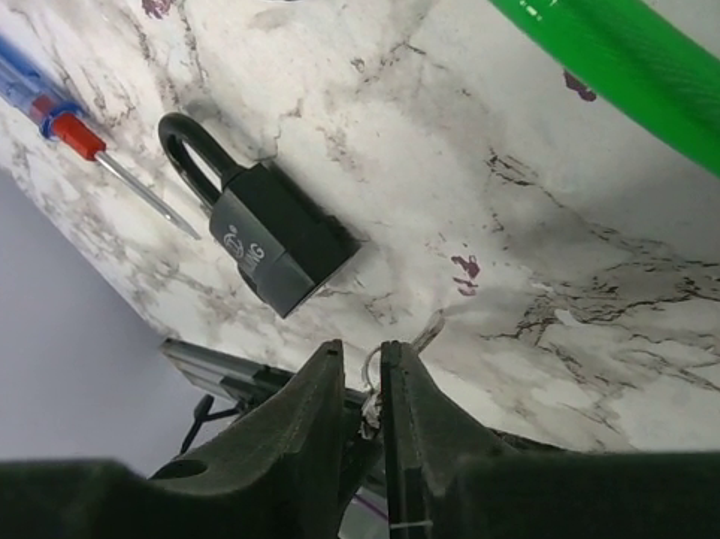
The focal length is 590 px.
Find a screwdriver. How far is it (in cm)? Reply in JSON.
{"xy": [2, 66], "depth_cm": 30.2}
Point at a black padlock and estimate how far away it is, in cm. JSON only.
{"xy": [287, 248], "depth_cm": 20.3}
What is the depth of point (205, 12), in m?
0.176
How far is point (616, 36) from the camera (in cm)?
7.2
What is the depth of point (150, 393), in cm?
73.8
